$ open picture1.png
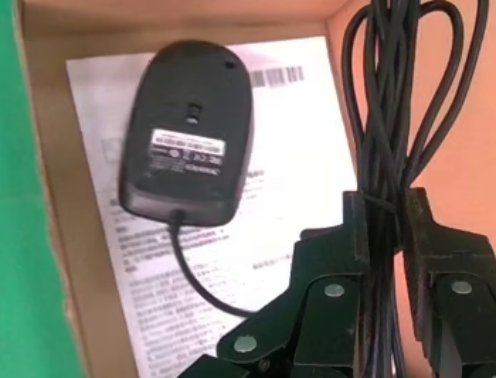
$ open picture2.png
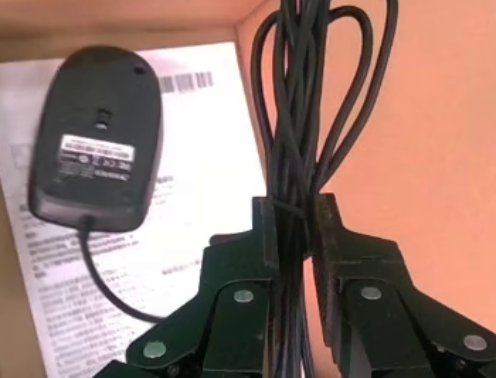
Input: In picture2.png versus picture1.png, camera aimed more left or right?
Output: right
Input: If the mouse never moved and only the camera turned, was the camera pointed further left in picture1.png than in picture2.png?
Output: yes
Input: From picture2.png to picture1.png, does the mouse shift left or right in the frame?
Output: right
